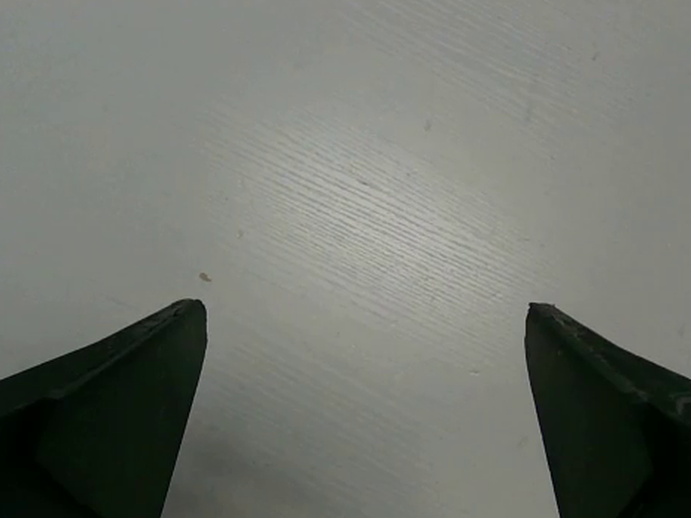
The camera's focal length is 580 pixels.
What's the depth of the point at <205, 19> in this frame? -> Approximately 32.7 centimeters.
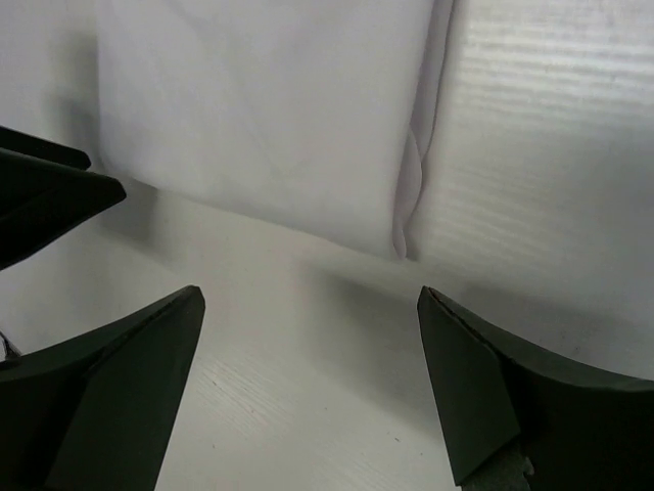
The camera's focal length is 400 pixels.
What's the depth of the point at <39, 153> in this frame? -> Approximately 28.6 centimeters.
